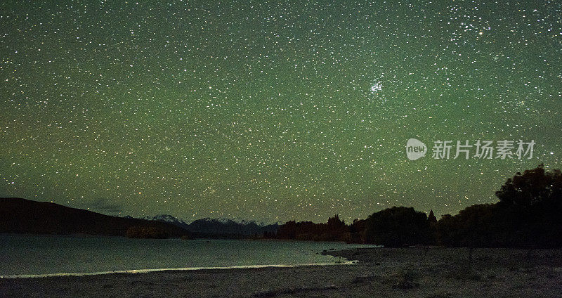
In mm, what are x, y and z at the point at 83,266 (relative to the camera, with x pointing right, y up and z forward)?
(-22128, -13088, 48219)

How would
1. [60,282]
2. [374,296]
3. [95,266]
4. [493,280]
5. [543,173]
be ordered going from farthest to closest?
[95,266]
[543,173]
[60,282]
[493,280]
[374,296]

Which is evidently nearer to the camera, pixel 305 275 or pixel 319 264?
pixel 305 275

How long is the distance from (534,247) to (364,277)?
3368 centimetres

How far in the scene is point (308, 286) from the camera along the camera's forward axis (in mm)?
20734

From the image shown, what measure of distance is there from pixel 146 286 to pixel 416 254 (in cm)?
4646

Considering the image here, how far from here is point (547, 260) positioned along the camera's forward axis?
113 ft

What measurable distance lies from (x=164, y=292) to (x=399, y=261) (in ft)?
105

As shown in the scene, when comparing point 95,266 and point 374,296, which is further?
point 95,266

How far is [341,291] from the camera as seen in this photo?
18.5m

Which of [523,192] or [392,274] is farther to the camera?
[523,192]

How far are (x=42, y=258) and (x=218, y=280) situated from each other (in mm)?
48591

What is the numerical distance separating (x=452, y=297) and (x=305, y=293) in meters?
5.94

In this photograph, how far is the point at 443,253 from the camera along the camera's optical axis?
5894 centimetres

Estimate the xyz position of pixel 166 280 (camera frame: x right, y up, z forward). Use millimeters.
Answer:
(-6793, -7838, 25641)

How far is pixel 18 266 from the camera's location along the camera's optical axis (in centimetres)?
4594

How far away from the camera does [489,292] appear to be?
16.3 metres

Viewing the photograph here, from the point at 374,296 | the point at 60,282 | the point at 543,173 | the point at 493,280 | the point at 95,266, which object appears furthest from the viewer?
the point at 95,266

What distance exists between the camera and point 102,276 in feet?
98.5

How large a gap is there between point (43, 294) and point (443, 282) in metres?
18.2

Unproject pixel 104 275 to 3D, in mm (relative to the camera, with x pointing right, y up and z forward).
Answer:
(-12646, -9076, 30844)

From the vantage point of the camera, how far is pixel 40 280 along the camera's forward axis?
2630 cm

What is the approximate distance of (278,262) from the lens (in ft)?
181
